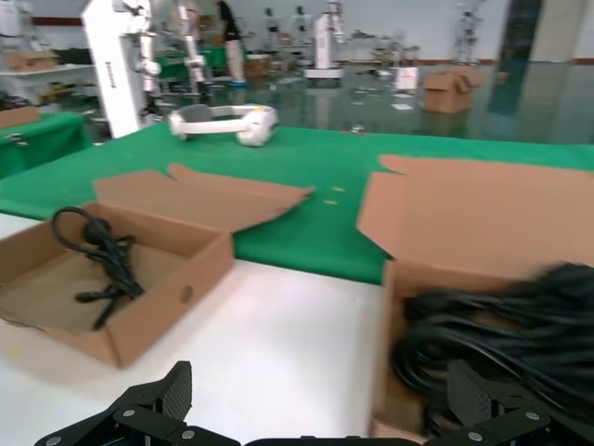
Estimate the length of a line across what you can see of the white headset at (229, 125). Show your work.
True size ≈ 25.2 cm
Edge pixels: (169, 124), (276, 126)
Apparent size = sqrt((276 - 169)^2 + (126 - 124)^2) = 107 px
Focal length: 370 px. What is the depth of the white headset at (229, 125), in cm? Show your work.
Depth = focal length * true size / apparent size = 370 * 25.2 / 107 = 87.1 cm
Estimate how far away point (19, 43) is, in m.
3.618
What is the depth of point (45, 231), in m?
0.461
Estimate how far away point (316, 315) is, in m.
0.380
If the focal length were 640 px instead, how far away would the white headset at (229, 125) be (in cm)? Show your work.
Depth = focal length * true size / apparent size = 640 * 25.2 / 107 = 150.7 cm
